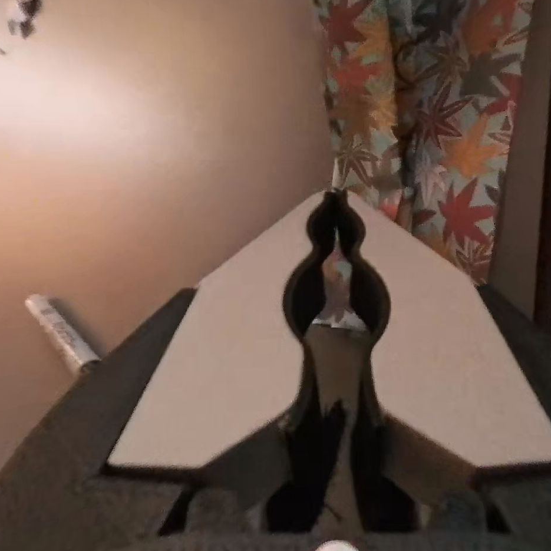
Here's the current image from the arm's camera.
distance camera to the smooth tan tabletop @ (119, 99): 27.2 cm
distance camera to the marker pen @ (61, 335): 25.9 cm
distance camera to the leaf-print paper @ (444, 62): 13.2 cm
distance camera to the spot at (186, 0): 23.6 cm
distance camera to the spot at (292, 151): 17.3 cm
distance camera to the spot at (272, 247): 10.9 cm
